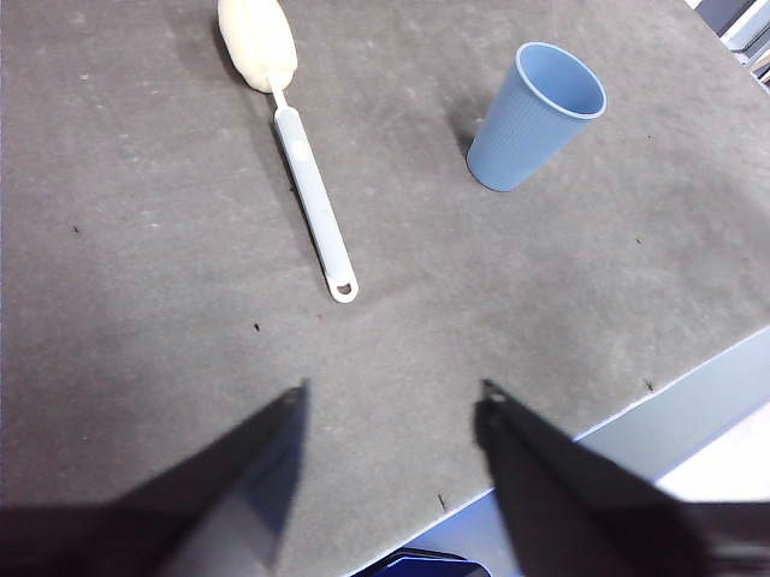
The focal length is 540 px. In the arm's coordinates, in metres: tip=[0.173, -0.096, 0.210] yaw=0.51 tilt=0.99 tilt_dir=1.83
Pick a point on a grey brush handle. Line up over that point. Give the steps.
Grey brush handle: pixel (338, 269)
Spot straight below the gripper: (261, 553)
Gap right in the picture ≈ 0.028 m
Gap up in the picture ≈ 0.177 m
Picture right, in the arm's axes = (cos(yaw), sin(yaw)) = (cos(0.51), sin(0.51)) = (0.873, 0.488)
Picture up, in the arm's axes = (-sin(yaw), cos(yaw)) = (-0.488, 0.873)
Move = gap right × picture right + gap up × picture up = 0.028 × (0.873, 0.488) + 0.177 × (-0.488, 0.873) = (-0.062, 0.168) m
New position = tip + move = (0.173, -0.096) + (-0.062, 0.168) = (0.111, 0.072) m
Distance to move = √((-0.062)² + 0.168²) = 0.179 m
Lined up before moving (within 0.02 m)? 0.179 ≥ 0.02, so no
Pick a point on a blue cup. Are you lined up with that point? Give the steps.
Blue cup: pixel (551, 107)
Spot straight below the gripper: (261, 553)
Gap right in the picture ≈ 0.162 m
Gap up in the picture ≈ 0.297 m
Picture right, in the arm's axes = (cos(yaw), sin(yaw)) = (cos(0.51), sin(0.51)) = (0.873, 0.488)
Picture up, in the arm's axes = (-sin(yaw), cos(yaw)) = (-0.488, 0.873)
Move = gap right × picture right + gap up × picture up = 0.162 × (0.873, 0.488) + 0.297 × (-0.488, 0.873) = (-0.004, 0.338) m
New position = tip + move = (0.173, -0.096) + (-0.004, 0.338) = (0.169, 0.242) m
Distance to move = √((-0.004)² + 0.338²) = 0.338 m
Lined up (within 0.02 m)? 0.338 ≥ 0.02, so no
